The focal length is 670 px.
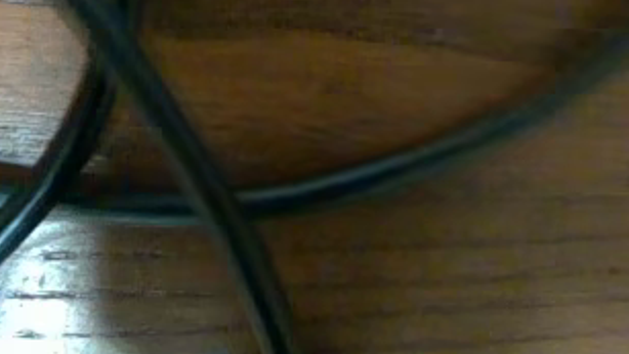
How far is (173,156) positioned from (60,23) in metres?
0.021

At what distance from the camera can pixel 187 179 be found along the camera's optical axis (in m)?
0.085

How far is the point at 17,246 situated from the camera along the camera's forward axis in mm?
85

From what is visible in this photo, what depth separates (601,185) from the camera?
0.093m

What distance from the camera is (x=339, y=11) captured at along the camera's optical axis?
0.272 ft

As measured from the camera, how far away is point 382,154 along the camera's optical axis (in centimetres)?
8.9

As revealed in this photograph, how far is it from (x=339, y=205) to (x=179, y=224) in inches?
0.85

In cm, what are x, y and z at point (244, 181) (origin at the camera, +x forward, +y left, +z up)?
(8.8, 0.9, -0.1)

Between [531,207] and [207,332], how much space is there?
4.9cm

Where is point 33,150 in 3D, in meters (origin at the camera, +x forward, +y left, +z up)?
(0.084, 0.036, 0.003)

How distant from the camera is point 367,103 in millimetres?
87

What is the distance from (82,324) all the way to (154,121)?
3.2cm

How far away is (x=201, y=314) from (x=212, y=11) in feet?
0.135

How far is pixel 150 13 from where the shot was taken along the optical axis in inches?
3.18

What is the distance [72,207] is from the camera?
86mm

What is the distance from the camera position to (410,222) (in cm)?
9.2

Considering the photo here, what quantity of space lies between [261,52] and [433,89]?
0.023 metres

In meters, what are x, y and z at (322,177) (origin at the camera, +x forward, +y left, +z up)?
(0.088, -0.001, 0.000)
